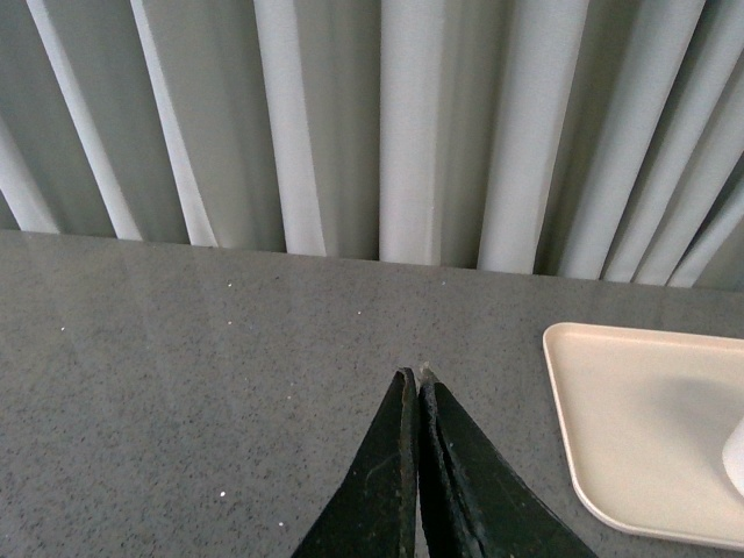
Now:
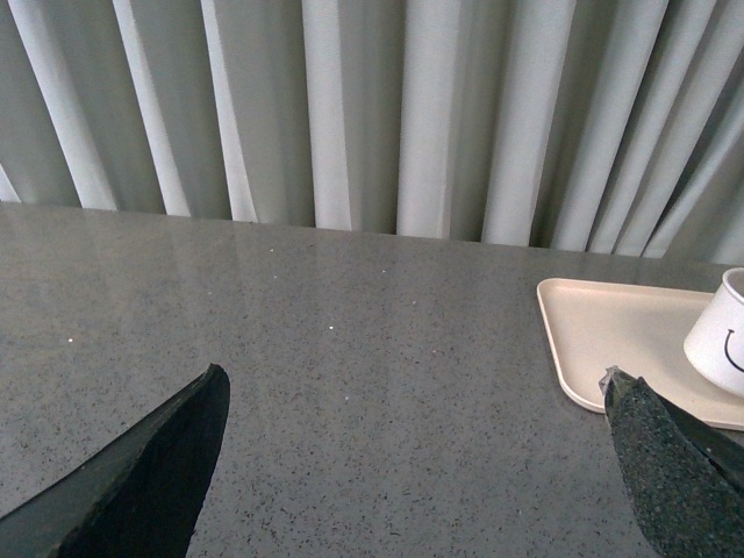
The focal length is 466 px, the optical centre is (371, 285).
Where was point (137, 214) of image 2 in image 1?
[81, 238]
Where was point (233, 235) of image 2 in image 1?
[187, 265]
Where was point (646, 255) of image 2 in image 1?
[673, 283]
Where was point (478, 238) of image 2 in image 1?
[474, 264]
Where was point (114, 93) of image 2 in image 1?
[42, 100]
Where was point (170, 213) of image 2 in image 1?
[120, 236]
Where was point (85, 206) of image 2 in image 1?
[23, 228]
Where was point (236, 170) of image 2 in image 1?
[188, 189]
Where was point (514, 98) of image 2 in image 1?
[515, 102]
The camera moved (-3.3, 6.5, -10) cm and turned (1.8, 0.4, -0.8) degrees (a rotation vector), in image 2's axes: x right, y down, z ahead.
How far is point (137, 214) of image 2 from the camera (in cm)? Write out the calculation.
Same point in image 1: (81, 238)
Lens distortion: small
With the camera's turn undone = (81, 238) rotated by (-1.8, -0.4, 0.8) degrees = (78, 249)
Disparity in x = 78 - 137 = -59 px
Pixels from centre = 78 - 371 = -293 px
Depth = (focal length × move right - pixels from centre × move ahead) / disparity = (466 × (-3.3) - (-293) × (-10)) / (-59) = (-1537.8 - 2930) / (-59) = -4467.8 / (-59) = 75.7 cm
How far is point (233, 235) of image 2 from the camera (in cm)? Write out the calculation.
Same point in image 1: (187, 265)
Lens distortion: small
With the camera's turn undone = (187, 265) rotated by (-1.8, -0.4, 0.8) degrees = (184, 277)
Disparity in x = 184 - 233 = -49 px
Pixels from centre = 184 - 371 = -187 px
Depth = (focal length × move right - pixels from centre × move ahead) / disparity = (466 × (-3.3) - (-187) × (-10)) / (-49) = (-1537.8 - 1870) / (-49) = -3407.8 / (-49) = 69.5 cm
